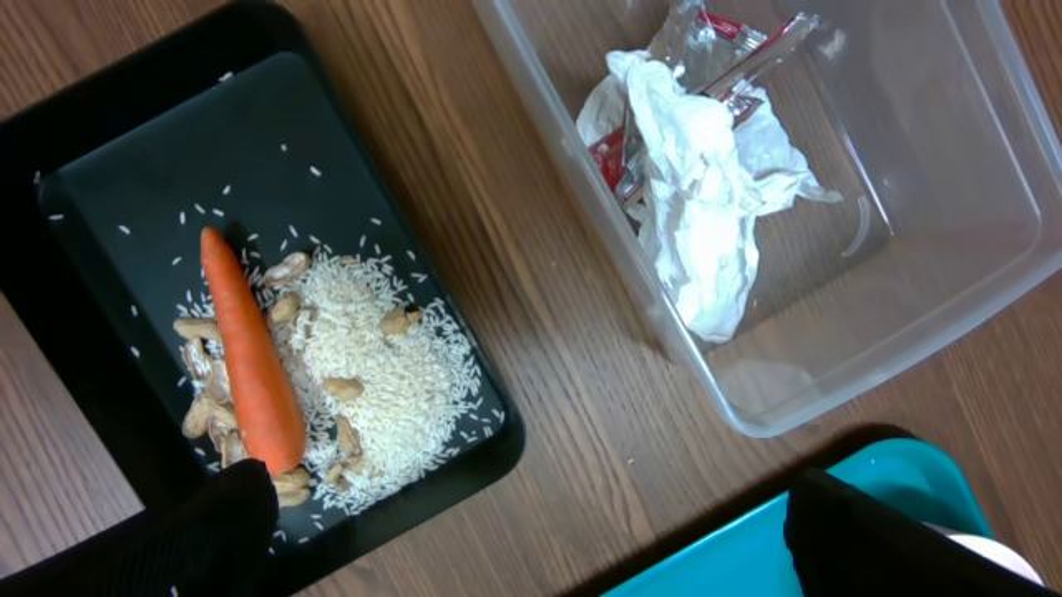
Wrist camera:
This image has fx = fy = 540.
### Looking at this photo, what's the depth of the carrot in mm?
around 282 mm

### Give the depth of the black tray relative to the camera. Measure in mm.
around 292 mm

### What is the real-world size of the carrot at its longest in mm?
around 137 mm

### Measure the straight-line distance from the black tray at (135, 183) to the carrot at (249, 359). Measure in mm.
around 118 mm

